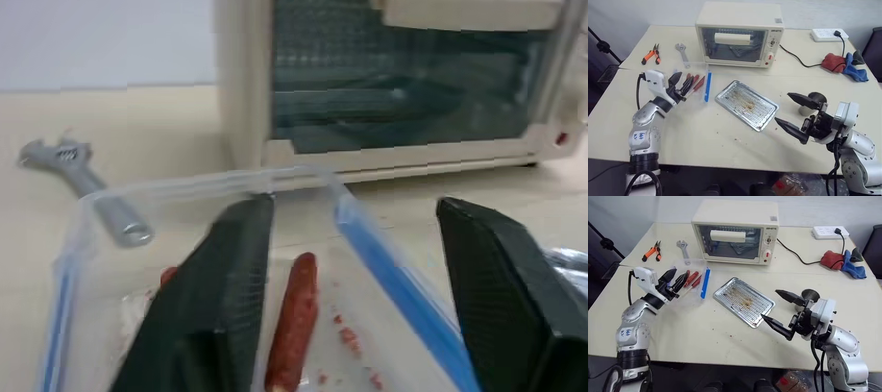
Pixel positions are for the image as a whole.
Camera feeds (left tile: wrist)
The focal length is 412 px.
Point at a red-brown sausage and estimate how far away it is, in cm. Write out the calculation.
Pixel: (294, 314)
Edges: (280, 320), (313, 329)
Span in pixels = sqrt((313 - 280)**2 + (329 - 320)**2) = 34 px
Physical span ~ 1.6 cm
Depth = focal length * physical span / span in pixels = 412 * 1.6 / 34 = 19.4 cm
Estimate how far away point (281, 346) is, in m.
0.181
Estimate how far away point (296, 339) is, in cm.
18.3
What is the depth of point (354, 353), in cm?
20.3
